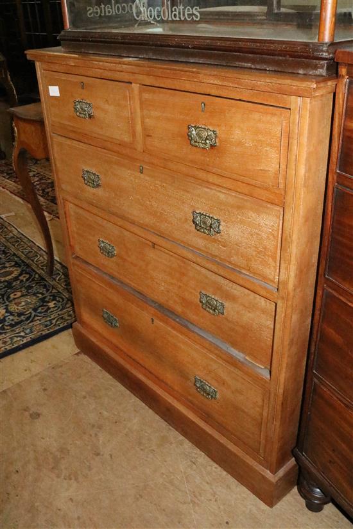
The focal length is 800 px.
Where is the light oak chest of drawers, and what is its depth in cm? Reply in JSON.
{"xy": [195, 241], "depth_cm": 217.0}
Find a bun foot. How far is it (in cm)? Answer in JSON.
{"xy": [312, 494], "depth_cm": 225.3}
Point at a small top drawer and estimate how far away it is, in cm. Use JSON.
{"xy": [217, 134], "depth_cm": 196.0}
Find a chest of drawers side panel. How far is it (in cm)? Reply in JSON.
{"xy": [298, 273], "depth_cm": 196.6}
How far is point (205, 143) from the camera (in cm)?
199.6
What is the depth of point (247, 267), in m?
2.050
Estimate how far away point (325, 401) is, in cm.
208.9
